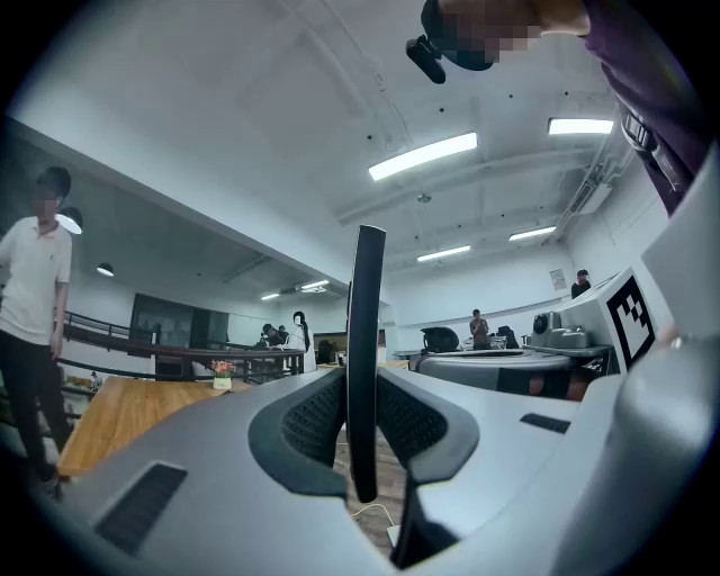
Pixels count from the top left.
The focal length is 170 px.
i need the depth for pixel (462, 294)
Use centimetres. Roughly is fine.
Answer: 474 cm.
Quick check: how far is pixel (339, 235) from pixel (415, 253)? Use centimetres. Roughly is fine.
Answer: 233 cm.
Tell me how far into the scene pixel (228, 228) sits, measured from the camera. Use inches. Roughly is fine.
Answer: 59 in.
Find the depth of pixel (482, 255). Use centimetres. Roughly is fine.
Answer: 468 cm.
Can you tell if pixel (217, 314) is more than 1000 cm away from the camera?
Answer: No.
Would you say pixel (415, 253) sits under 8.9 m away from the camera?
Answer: Yes.
